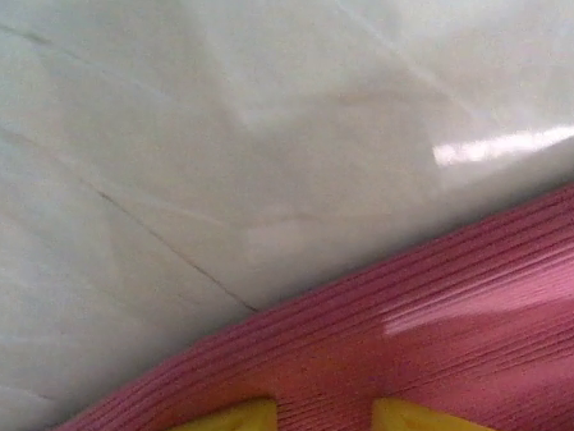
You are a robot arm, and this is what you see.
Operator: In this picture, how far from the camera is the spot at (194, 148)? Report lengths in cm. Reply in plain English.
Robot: Relative to the camera, the spot at (194, 148) sits at a depth of 6.3 centimetres.
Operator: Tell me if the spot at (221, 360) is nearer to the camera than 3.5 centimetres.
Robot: no
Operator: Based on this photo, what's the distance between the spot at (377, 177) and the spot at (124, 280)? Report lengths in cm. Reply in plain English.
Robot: The real-world distance between the spot at (377, 177) and the spot at (124, 280) is approximately 3.9 centimetres.
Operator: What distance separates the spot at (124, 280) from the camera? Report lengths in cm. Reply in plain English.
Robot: From the viewpoint of this photo, the spot at (124, 280) is 7.4 centimetres away.
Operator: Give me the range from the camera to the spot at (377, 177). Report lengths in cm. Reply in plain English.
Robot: The spot at (377, 177) lies at roughly 6.7 centimetres from the camera.
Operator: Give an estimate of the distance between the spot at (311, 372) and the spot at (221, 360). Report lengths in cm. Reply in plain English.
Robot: Taking depth into account, the spot at (311, 372) and the spot at (221, 360) are 1.5 centimetres apart.
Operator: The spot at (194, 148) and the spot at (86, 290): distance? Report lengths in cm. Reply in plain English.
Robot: The distance separating the spot at (194, 148) and the spot at (86, 290) is roughly 2.9 centimetres.
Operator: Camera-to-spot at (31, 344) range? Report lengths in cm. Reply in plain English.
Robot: The spot at (31, 344) has a depth from the camera of 8.0 centimetres.
